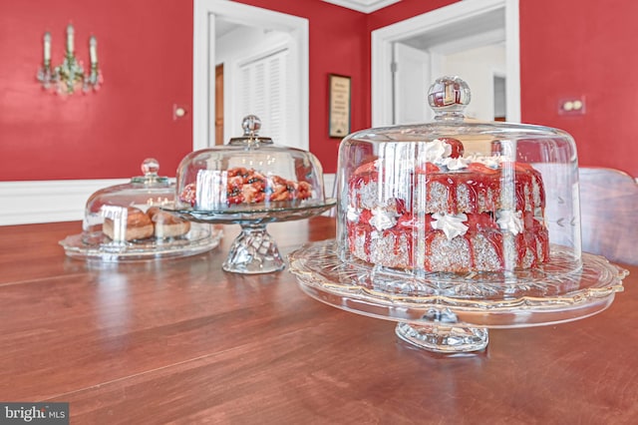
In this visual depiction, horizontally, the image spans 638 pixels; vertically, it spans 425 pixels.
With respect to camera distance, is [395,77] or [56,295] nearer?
[56,295]

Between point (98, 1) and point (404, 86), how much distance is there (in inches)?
96.3

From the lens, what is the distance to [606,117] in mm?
2584

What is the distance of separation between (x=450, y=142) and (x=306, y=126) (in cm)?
322

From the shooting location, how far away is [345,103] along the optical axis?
395 centimetres

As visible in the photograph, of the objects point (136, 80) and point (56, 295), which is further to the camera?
point (136, 80)

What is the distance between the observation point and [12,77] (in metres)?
2.53

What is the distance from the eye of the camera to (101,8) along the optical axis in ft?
9.12

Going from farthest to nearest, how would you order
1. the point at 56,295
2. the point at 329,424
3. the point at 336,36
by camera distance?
1. the point at 336,36
2. the point at 56,295
3. the point at 329,424

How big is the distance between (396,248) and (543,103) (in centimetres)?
276

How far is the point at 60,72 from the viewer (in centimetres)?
263

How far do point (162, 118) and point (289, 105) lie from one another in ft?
3.95

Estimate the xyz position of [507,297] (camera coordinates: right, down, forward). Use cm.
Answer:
(17, 8, 42)

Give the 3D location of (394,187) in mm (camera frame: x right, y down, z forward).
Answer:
(95, -32, 576)

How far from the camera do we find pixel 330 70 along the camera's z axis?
385 cm

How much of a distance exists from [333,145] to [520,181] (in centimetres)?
341

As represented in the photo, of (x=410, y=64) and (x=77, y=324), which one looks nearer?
(x=77, y=324)

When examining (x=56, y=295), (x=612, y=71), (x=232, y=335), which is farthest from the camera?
(x=612, y=71)

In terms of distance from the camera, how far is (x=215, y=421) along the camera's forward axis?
1.14 feet

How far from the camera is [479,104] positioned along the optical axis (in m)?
5.45

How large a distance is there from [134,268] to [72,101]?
89.0 inches

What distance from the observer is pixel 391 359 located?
0.46 metres

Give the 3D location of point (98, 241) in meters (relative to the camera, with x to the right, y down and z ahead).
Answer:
(-0.51, 0.07, 1.06)
